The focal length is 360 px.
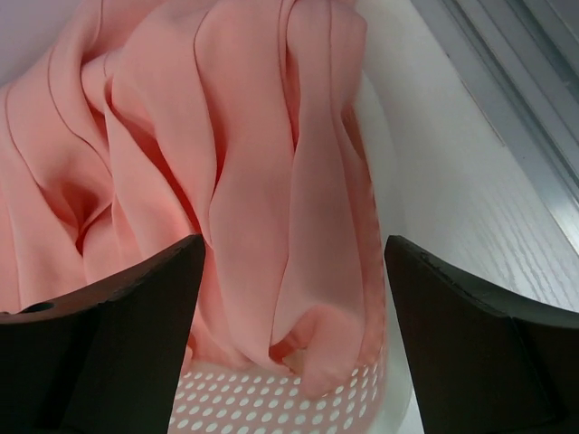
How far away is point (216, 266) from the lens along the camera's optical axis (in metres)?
0.225

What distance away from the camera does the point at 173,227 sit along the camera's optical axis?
233 mm

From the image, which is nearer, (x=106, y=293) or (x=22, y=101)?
(x=106, y=293)

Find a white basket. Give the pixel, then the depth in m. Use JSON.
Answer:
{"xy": [272, 398], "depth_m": 0.236}

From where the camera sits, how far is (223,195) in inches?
8.27

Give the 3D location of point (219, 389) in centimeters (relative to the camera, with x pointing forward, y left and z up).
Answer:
(26.1, 5.0, -13.5)

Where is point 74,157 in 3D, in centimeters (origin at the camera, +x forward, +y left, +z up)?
(25.4, 15.2, 3.8)

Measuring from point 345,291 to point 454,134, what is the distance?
0.127 metres

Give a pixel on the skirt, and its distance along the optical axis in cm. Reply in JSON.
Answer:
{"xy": [245, 163], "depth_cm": 20.2}

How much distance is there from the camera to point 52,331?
6.0cm

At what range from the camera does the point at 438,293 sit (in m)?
0.097

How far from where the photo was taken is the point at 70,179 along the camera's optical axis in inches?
10.42

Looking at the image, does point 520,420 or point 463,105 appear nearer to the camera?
point 520,420

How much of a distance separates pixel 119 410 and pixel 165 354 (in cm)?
2.5

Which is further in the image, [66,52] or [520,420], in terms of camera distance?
[66,52]

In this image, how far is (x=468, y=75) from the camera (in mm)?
225

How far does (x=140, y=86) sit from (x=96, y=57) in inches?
2.27

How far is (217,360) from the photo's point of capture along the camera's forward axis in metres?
0.280

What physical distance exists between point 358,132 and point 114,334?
0.128m
